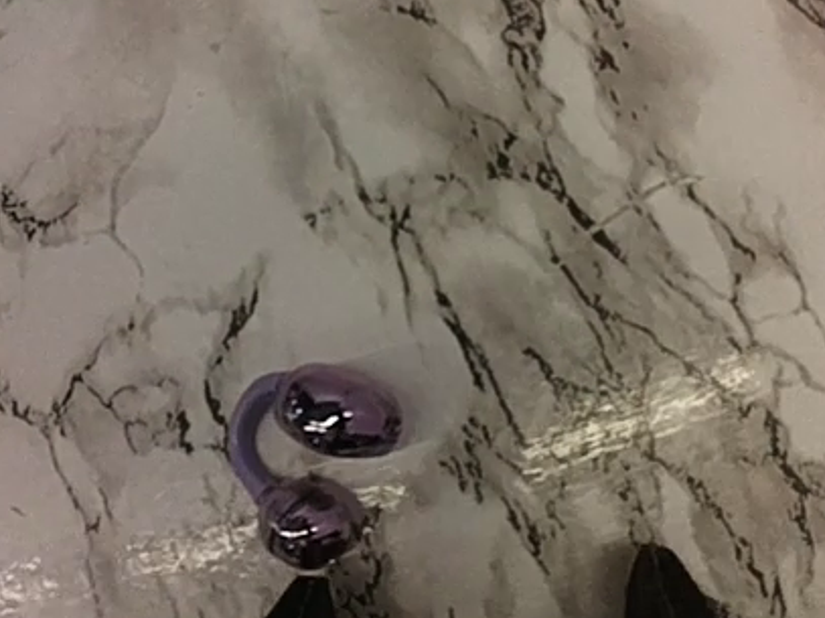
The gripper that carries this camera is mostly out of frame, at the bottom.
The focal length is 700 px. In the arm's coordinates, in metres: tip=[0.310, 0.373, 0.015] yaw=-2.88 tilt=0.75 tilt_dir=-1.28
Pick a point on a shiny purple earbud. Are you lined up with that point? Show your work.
Shiny purple earbud: pixel (333, 410)
Going straight down, the gripper lands at: (453, 603)
Offset right in the picture ~ -0.017 m
Offset up in the picture ~ 0.029 m
Picture right, in the arm's axes = (cos(yaw), sin(yaw)) = (cos(-2.88), sin(-2.88)) = (-0.966, -0.259)
Picture up, in the arm's axes = (-sin(yaw), cos(yaw)) = (0.259, -0.966)
Move = offset right * picture right + offset up * picture up = -0.017 * (-0.966, -0.259) + 0.029 * (0.259, -0.966) = (0.024, -0.024) m
Target = tip + move = (0.310, 0.373) + (0.024, -0.024) = (0.334, 0.349) m
Distance to move = sqrt(0.024**2 + (-0.024)**2) = 0.034 m
Lined up (within 0.02 m)? 0.034 >= 0.02, so no
